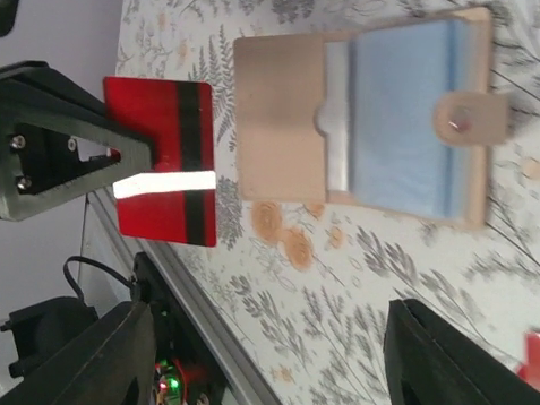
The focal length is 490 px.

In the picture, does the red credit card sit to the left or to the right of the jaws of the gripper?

left

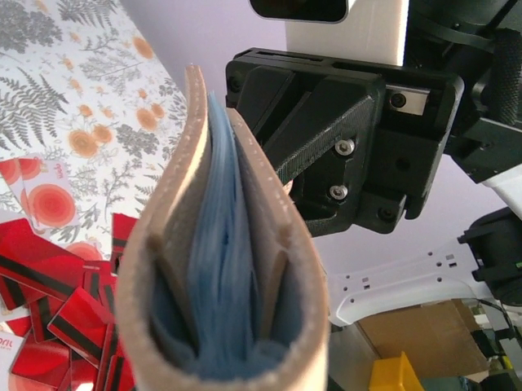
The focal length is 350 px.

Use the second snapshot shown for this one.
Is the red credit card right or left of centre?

left

